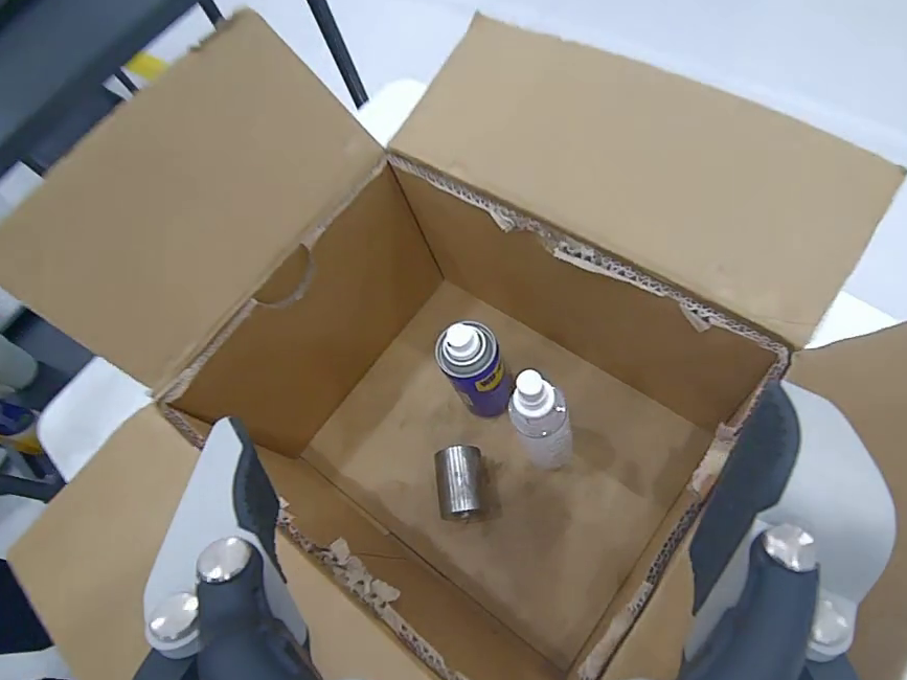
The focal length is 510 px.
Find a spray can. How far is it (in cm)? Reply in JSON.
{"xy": [475, 376], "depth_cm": 35.5}
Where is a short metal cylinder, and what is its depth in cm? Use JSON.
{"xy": [463, 483], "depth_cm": 38.1}
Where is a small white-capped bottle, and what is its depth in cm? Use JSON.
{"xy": [539, 427], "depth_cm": 31.6}
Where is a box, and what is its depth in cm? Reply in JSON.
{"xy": [344, 308], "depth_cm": 40.2}
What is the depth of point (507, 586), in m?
0.376
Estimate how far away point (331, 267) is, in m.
0.369
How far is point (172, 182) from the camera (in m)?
0.302
